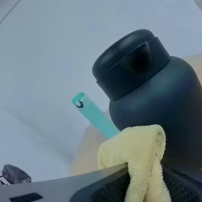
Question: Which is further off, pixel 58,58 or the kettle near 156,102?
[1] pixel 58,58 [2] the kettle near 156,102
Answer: [1] pixel 58,58

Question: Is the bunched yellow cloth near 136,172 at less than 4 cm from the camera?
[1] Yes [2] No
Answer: [2] No

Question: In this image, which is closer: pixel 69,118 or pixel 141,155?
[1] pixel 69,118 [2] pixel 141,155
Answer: [2] pixel 141,155

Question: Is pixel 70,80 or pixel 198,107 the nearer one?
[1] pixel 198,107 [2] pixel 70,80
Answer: [1] pixel 198,107

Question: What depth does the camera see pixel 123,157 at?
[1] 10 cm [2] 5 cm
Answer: [1] 10 cm

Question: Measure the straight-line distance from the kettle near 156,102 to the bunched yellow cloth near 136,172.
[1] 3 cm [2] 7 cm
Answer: [2] 7 cm

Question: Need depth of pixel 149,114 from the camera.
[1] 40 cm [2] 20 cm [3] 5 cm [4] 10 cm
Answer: [4] 10 cm

